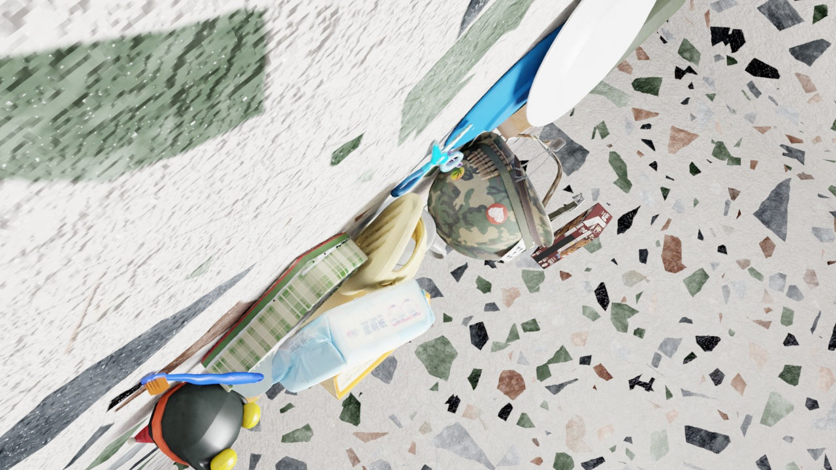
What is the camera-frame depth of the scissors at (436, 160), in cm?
70.6
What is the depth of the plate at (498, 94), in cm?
73.9
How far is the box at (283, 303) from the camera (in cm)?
68.1
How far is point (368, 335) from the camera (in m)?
0.85
